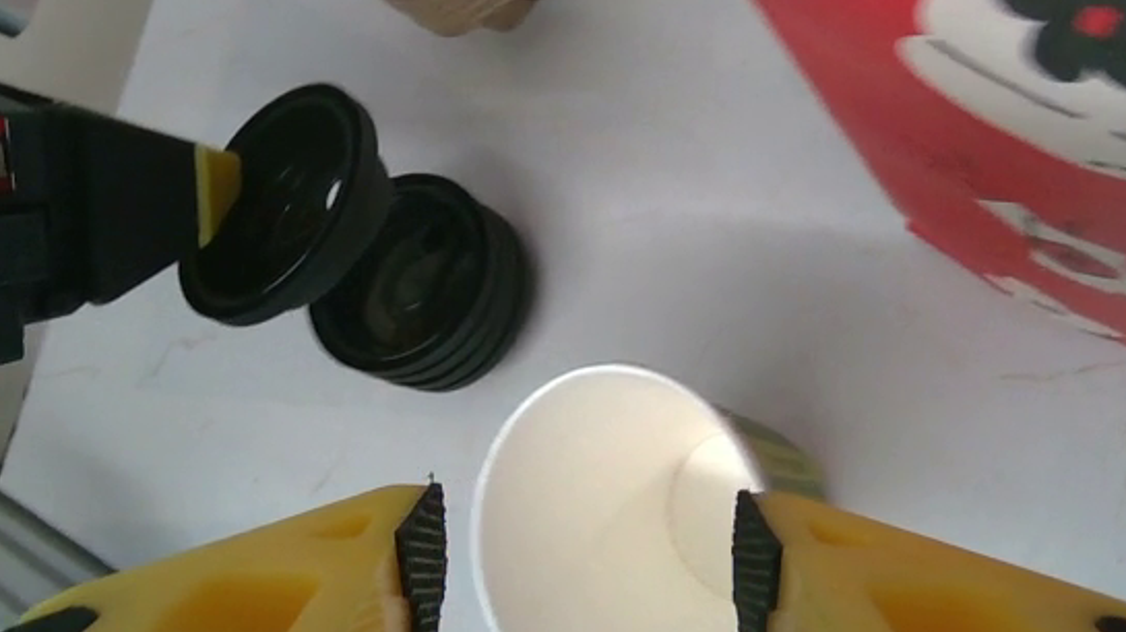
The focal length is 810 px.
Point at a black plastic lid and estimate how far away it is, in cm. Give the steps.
Pixel: (304, 147)
Endpoints: (250, 322), (342, 92)
Apparent span = √((342 − 250)² + (322 − 92)²) = 248 px
Physical span ≈ 8.5 cm
Distance = focal length × physical span / apparent span = 810 × 8.5 / 248 = 27.8 cm
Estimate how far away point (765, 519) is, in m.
0.081
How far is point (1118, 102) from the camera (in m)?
0.092
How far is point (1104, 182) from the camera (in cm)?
11.3
